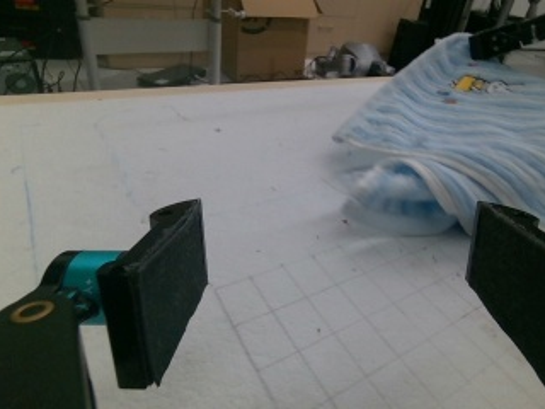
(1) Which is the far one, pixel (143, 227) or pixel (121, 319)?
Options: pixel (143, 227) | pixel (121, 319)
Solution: pixel (143, 227)
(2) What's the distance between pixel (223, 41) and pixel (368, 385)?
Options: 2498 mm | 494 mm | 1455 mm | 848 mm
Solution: 2498 mm
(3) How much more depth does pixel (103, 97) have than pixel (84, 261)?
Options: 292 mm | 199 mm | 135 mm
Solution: 292 mm
